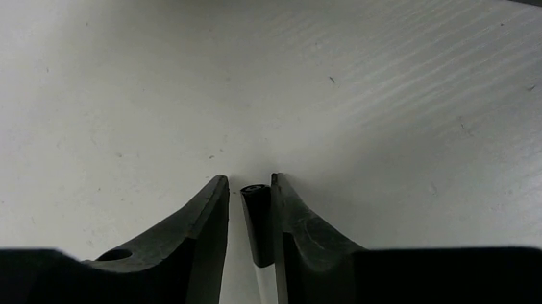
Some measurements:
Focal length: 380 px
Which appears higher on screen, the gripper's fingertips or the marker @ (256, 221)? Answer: The gripper's fingertips.
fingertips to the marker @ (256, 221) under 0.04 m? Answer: Yes.
